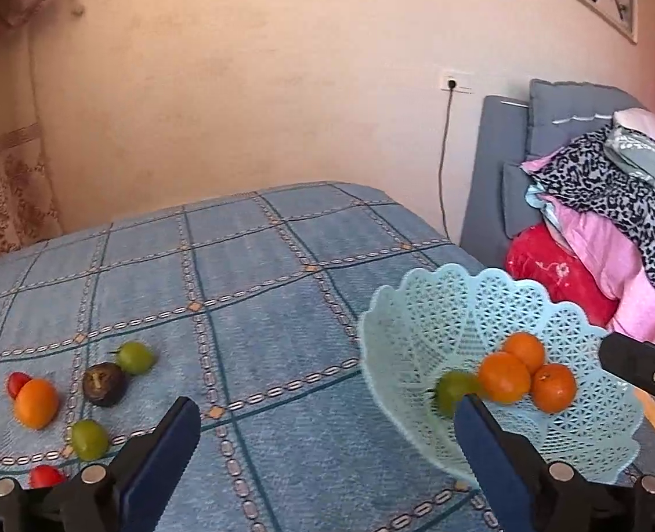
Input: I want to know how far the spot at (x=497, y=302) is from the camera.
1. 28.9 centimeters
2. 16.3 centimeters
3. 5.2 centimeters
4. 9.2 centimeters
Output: 1.
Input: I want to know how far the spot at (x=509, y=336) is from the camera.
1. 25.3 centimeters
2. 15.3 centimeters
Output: 1.
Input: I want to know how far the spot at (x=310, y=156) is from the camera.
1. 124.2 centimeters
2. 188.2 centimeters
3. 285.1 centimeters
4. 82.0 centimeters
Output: 1.
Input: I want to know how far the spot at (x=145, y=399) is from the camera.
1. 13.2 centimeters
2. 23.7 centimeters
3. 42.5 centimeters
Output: 2.
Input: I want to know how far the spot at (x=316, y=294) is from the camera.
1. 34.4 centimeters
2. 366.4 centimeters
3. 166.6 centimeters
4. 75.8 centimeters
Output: 1.
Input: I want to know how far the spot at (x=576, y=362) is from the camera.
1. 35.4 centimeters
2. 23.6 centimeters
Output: 2.
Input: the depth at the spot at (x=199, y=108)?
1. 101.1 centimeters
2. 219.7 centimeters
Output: 1.
